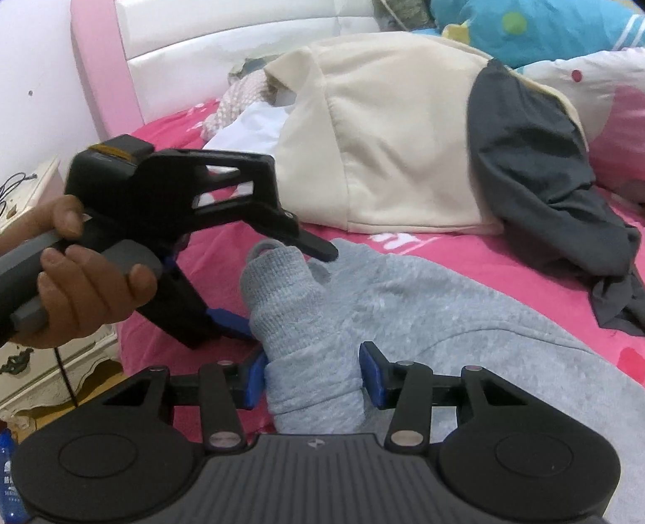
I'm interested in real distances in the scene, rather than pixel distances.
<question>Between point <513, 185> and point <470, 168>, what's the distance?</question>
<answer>0.051m.</answer>
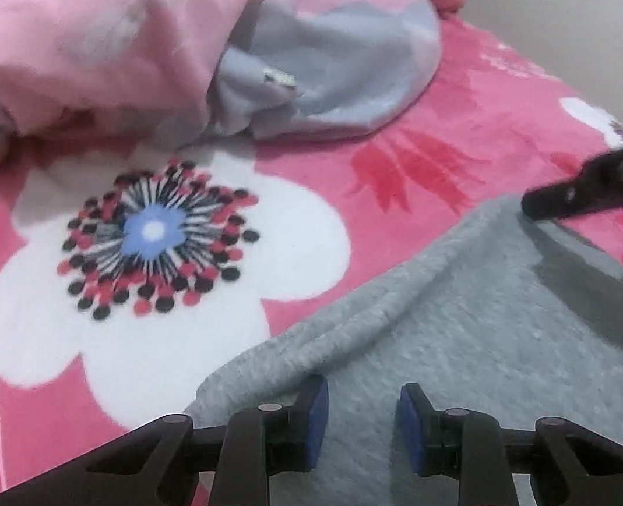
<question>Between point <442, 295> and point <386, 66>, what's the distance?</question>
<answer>0.260m.</answer>
